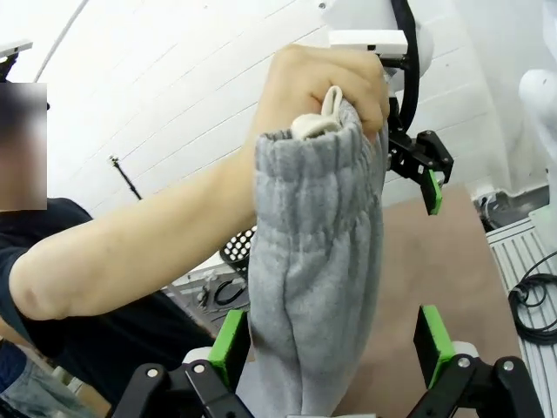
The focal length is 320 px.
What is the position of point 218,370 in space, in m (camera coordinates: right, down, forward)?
(-0.020, 0.055, 0.099)

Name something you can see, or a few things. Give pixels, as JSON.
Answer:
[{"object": "pants", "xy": [318, 261]}]

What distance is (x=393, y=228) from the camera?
74.0 centimetres

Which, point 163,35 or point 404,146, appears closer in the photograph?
point 404,146

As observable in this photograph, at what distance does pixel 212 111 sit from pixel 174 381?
188.2cm

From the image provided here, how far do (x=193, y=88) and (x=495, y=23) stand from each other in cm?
174.3

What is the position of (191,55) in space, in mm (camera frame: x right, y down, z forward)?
(-508, -929, 1649)

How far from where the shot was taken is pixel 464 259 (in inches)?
21.18

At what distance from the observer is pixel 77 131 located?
7.018 ft

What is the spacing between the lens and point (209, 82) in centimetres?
171.9

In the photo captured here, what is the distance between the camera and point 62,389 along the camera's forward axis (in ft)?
4.340

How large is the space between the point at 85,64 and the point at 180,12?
2.820ft

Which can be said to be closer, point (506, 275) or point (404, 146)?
point (404, 146)

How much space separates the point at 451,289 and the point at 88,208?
9.829ft

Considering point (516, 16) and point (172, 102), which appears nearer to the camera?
point (516, 16)

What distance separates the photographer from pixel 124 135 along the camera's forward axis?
2.073 meters

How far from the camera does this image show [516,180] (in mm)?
1466

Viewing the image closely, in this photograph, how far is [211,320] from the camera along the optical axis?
2332 millimetres
